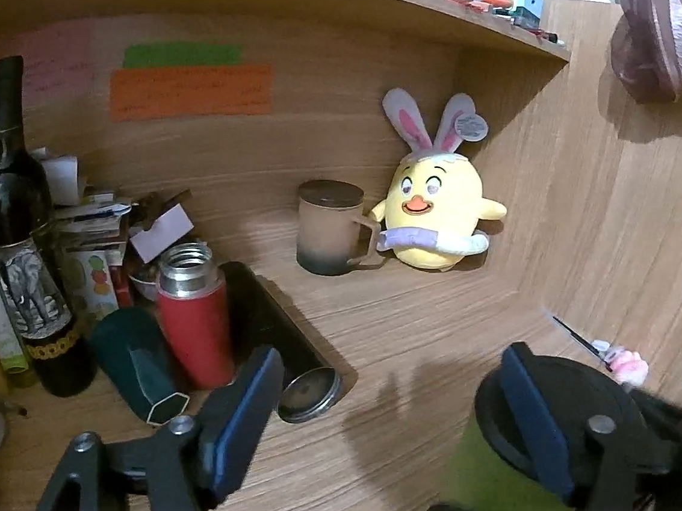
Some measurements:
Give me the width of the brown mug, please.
4.2 inches
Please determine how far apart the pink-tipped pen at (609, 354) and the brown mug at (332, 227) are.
15.9 inches
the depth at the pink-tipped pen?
16.2 inches
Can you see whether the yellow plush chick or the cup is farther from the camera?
the yellow plush chick
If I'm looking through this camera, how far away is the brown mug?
18.8 inches
